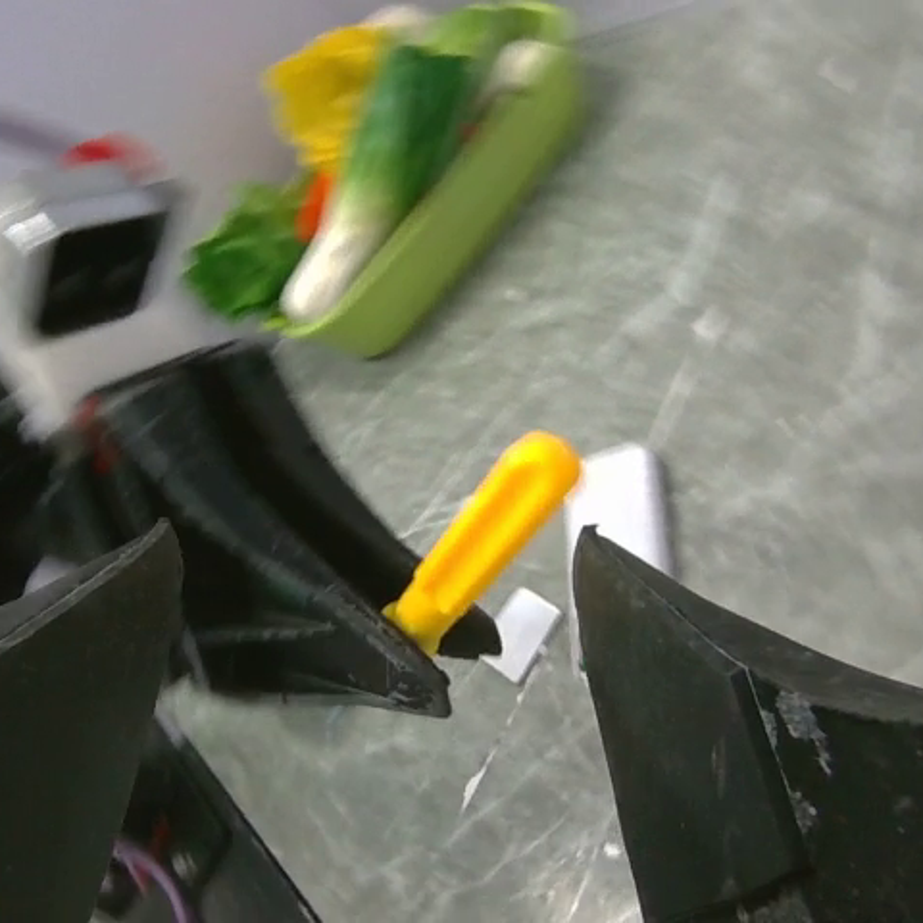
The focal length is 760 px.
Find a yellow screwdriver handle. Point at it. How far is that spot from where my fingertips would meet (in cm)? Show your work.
Where the fingertips would meet: pixel (373, 551), depth ~ 14.9 cm
Yellow screwdriver handle: pixel (533, 475), depth ~ 16.7 cm
Forward = object depth - fingertip depth = 16.7 - 14.9 = 1.8 cm
Right of the fingertips ~ 3.5 cm
Down from the fingertips ~ -1.4 cm
Straight-line distance = sqrt(forward**2 + right**2 + down**2) = sqrt(1.8**2 + 3.5**2 + (-1.4)**2) = 4.2 cm
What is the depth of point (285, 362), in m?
0.812
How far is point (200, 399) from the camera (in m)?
0.236
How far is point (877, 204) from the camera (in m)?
0.418
